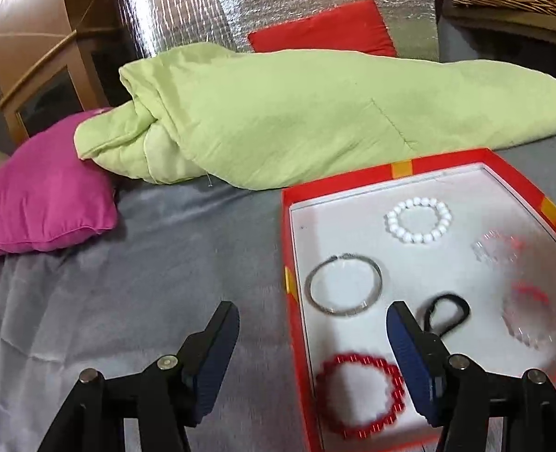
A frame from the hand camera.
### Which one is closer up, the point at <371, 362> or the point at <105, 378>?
The point at <371, 362>, I think.

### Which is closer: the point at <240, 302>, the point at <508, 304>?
The point at <508, 304>, it seems.

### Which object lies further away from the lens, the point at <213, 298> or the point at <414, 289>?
The point at <213, 298>, I'd say.

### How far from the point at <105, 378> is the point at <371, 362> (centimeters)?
That's roughly 25.0 cm.

